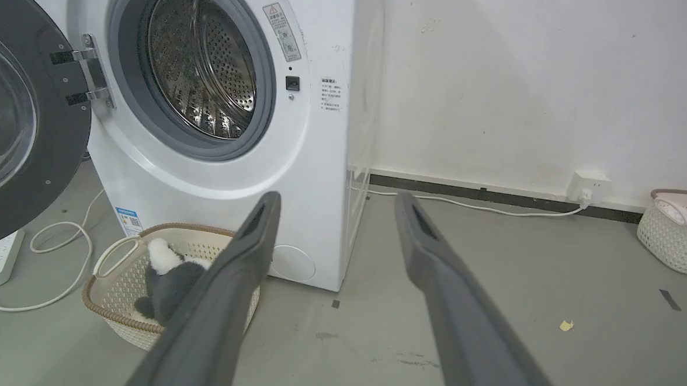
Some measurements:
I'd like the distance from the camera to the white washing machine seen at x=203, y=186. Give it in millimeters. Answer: 608 millimeters
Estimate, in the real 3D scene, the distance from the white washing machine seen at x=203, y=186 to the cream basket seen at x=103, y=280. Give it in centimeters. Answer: 25.5 centimeters
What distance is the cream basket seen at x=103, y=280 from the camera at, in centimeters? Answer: 52.8 centimeters
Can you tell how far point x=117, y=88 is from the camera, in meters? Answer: 0.534 meters
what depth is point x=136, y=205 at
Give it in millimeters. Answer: 676 millimeters
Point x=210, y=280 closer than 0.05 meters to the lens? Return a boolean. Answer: false
